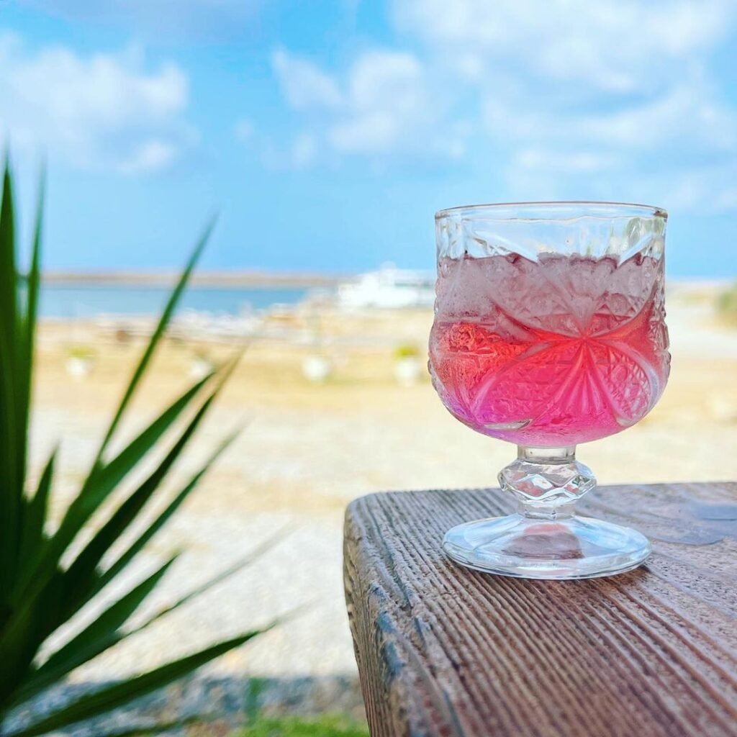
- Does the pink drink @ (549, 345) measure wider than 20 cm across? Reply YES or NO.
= NO
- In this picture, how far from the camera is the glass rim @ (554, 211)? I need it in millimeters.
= 463
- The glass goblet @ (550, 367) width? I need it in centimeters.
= 8.0
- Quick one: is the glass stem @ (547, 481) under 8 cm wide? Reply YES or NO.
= YES
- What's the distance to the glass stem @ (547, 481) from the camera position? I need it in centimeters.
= 47.4
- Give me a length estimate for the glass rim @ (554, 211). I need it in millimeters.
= 77
